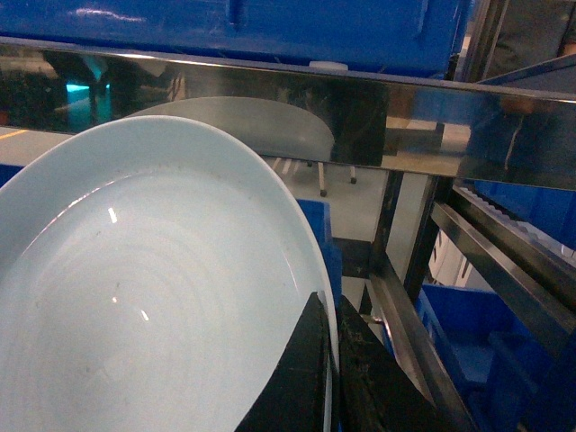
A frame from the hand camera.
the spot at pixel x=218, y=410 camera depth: 4 in
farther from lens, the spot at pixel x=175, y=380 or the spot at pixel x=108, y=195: the spot at pixel x=108, y=195
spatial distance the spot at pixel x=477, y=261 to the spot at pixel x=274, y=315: 25 in
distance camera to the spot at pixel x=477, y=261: 25 in
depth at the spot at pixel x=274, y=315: 4 in
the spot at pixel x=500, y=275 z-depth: 21 in
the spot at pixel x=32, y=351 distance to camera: 5 in
